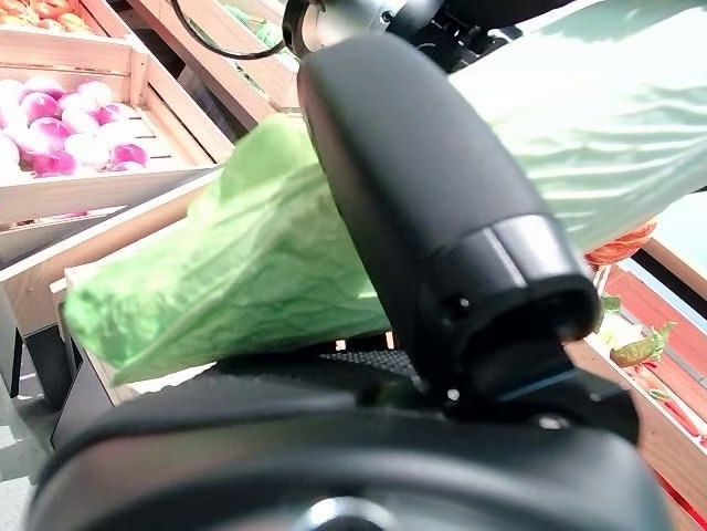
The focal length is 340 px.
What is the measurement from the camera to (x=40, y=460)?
23.15 inches

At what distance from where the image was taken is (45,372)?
52.3cm

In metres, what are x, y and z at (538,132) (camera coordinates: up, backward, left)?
(0.037, -0.098, -0.056)

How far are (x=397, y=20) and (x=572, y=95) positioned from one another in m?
0.125

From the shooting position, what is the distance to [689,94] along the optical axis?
96mm

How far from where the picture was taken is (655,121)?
9.9cm

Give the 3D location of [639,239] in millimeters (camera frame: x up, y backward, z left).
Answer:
(30, -528, -460)

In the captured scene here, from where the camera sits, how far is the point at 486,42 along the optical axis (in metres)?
0.183

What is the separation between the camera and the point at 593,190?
4.02 inches

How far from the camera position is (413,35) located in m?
0.185

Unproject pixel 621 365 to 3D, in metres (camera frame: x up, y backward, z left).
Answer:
(-0.158, -0.490, -0.401)

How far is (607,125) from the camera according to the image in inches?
3.86

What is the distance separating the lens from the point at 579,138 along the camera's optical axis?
98mm
